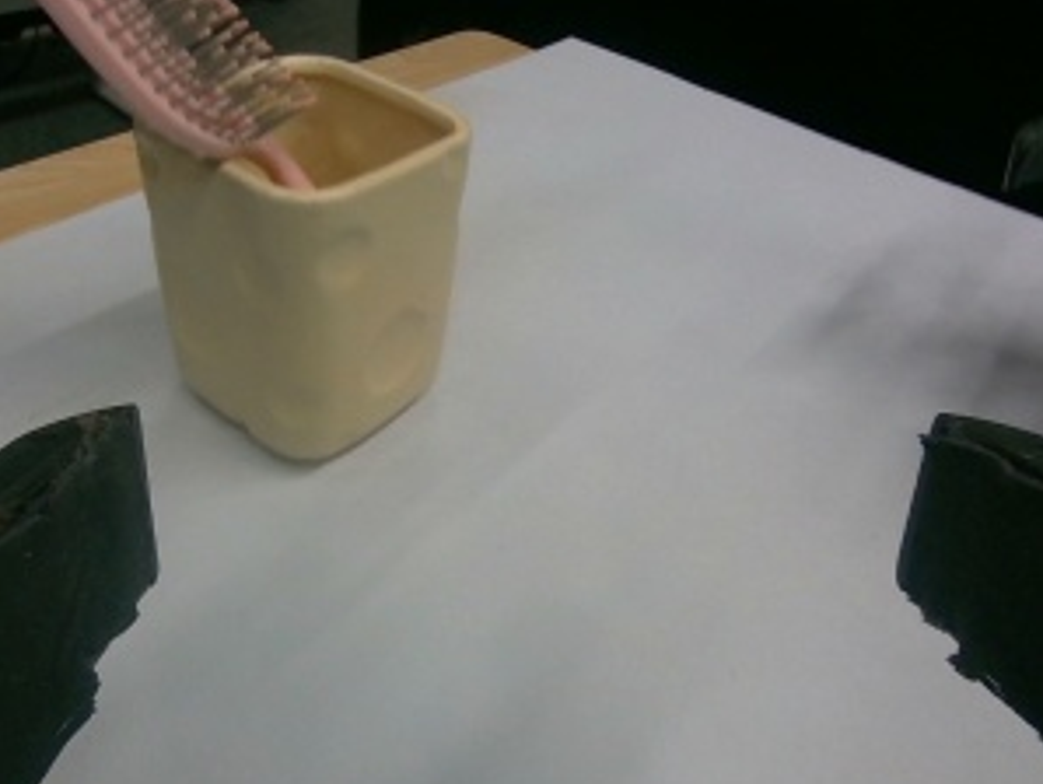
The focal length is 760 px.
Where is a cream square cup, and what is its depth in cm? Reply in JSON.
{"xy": [309, 274], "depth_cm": 21.0}
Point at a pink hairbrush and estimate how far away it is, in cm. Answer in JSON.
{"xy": [173, 50], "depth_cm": 18.3}
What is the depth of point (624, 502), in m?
0.28
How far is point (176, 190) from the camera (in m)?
0.22
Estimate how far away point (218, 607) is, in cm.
23.1
